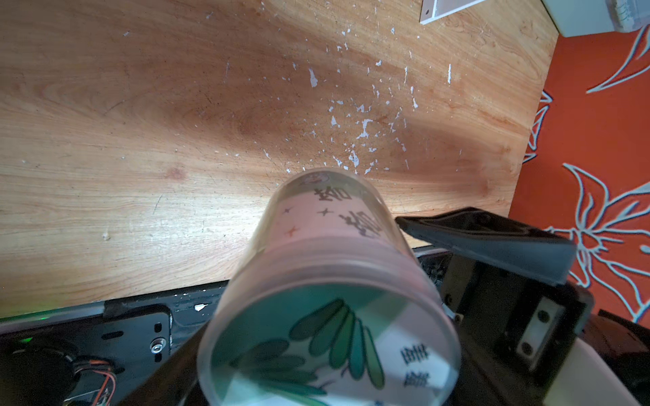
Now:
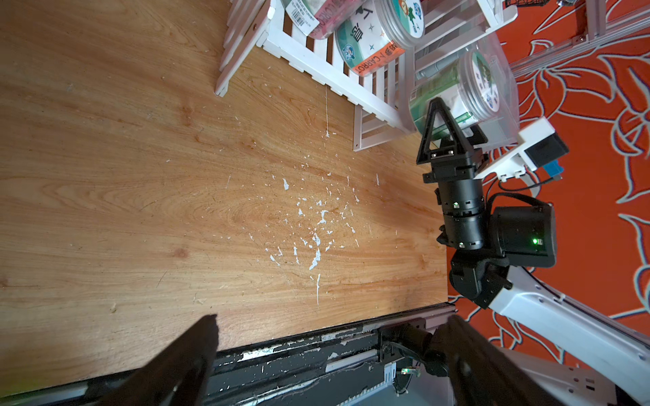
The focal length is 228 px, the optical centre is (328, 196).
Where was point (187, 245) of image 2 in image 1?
[181, 164]
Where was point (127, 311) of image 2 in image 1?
[124, 239]
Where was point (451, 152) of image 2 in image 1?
moved
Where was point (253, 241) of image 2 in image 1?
[269, 160]
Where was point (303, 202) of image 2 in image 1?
[339, 107]
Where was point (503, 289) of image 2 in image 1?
moved
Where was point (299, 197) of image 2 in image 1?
[333, 99]
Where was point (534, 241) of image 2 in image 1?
moved
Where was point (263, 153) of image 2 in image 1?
[277, 23]
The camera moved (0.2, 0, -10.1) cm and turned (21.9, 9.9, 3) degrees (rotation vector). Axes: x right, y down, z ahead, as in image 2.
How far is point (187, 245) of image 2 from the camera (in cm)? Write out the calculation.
In image 1: (181, 164)
Lens distortion: small
Corrected for the turn = (181, 164) rotated by (-21.9, -9.9, -3) degrees = (112, 265)
Parallax in x = 112 - 187 = -75 px
Pixels from centre = 112 - 328 = -216 px
Depth = (focal length * move right - pixels from centre * move ahead) / parallax = (228 * 0.2 - (-216) * (-10.1)) / (-75) = (45.6 - 2181.6) / (-75) = -2136 / (-75) = 28.5 cm
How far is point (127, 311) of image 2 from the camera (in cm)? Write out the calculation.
In image 1: (124, 239)
Lens distortion: small, but non-square pixels can throw off triangulation
Estimated depth: about 24.6 cm
